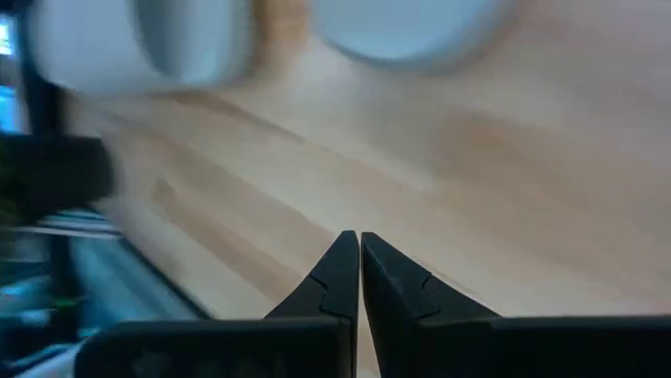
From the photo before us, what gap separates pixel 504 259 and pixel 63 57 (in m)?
0.283

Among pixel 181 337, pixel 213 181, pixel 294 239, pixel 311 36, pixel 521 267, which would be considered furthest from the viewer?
pixel 213 181

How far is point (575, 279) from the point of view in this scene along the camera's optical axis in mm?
134

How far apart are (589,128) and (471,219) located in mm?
56

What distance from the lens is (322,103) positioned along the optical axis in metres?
0.186

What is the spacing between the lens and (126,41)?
0.192m

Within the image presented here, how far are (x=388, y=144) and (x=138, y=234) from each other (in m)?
0.313

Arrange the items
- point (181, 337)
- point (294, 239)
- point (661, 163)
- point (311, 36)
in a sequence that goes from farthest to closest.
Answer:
point (294, 239) > point (311, 36) > point (661, 163) > point (181, 337)

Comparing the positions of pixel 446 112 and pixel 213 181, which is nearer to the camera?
pixel 446 112

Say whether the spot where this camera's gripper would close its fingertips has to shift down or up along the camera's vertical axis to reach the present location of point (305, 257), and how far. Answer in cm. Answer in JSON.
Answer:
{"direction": "down", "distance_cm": 2.5}

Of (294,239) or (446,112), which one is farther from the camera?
(294,239)

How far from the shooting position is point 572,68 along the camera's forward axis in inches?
4.73

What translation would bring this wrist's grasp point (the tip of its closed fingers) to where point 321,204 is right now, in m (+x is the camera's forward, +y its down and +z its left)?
(0.093, -0.010, 0.018)

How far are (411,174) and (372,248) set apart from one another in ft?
0.268

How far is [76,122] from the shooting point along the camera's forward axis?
0.398m

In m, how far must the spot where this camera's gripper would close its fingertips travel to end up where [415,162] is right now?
0.068

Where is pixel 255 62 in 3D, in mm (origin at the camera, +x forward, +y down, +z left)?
(209, -78, 49)

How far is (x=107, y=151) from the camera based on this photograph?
1.169ft

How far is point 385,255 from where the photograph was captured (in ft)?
0.281

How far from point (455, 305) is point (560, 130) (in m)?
0.099

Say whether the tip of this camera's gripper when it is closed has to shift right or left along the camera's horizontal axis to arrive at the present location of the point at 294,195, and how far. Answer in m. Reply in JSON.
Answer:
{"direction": "left", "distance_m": 0.036}

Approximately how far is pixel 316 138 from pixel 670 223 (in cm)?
15.3

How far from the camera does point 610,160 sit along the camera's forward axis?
0.119m

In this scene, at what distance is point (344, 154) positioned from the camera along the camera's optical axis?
0.607 ft

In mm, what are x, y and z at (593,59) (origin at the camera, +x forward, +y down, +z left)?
(116, -45, -90)

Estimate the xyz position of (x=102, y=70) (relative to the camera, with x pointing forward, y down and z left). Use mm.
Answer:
(210, -74, 144)

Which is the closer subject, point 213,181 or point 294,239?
point 294,239
